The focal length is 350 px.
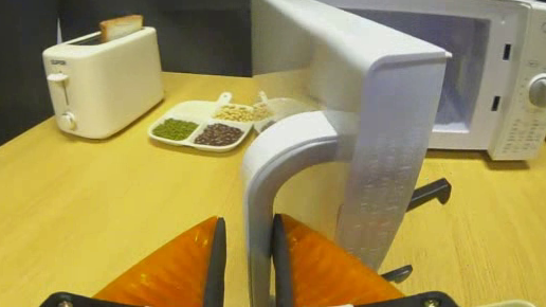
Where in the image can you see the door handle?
[273, 185]

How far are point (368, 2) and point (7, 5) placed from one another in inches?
32.63

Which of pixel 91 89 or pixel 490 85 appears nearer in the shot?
pixel 490 85

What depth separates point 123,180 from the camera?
1.336 feet

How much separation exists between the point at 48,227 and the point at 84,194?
0.07 metres

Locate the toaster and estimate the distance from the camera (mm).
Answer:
(103, 80), 444 mm

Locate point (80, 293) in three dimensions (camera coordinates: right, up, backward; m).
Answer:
(-0.160, -0.152, -0.247)

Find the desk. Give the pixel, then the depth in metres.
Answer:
[62, 208], 0.347 metres

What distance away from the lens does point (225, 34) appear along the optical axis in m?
0.74

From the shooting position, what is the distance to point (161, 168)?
0.44 meters

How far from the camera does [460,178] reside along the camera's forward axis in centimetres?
39.3

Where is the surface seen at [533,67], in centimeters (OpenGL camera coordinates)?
(30.8, 9.3, -30.9)

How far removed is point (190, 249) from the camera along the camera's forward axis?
12.1 cm

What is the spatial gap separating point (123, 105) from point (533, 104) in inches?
22.98

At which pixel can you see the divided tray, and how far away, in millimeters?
(206, 123), 542 millimeters

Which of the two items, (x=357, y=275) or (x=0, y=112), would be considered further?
(x=0, y=112)

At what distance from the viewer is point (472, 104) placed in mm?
385

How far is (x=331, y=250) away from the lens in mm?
122

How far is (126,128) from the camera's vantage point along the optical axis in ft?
1.74

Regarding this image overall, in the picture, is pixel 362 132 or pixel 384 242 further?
pixel 384 242

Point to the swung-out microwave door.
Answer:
(355, 111)

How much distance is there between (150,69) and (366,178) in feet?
1.75
